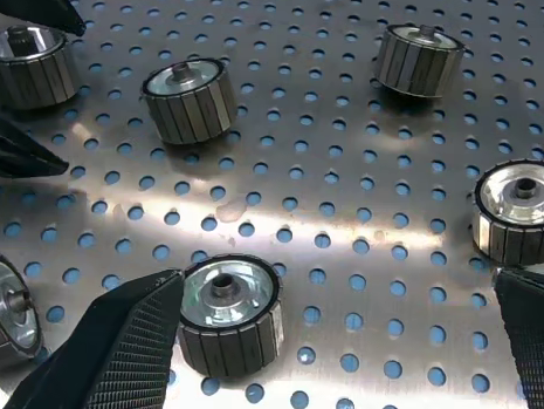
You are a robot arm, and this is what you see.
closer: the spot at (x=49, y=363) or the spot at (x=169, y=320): the spot at (x=49, y=363)
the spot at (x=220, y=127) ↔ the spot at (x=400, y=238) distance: 9.1 cm
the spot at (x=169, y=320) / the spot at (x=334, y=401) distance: 8.6 cm
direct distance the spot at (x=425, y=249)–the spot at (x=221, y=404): 10.0 cm
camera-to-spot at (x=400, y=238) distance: 19.1 cm
